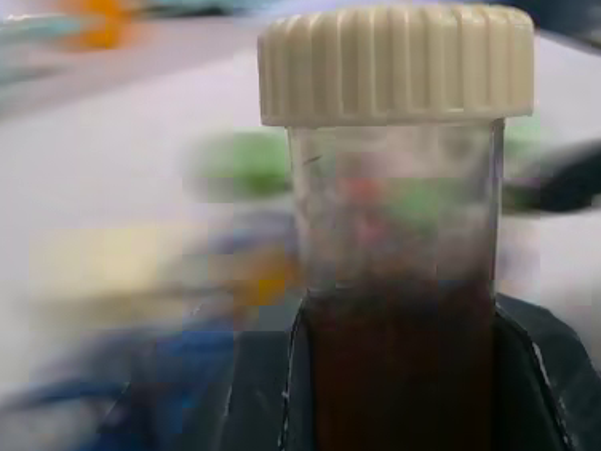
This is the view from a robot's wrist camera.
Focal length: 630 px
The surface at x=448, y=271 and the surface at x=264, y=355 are 1.0 in apart.
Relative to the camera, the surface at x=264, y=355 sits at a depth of 3.0 in.
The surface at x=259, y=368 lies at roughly 2.9 in from the camera.
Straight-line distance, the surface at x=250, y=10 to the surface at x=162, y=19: 4.1 in.
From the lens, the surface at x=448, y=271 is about 3.0 in away.
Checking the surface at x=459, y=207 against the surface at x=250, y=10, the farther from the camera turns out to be the surface at x=250, y=10.
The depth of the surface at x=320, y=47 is 2.9 in.
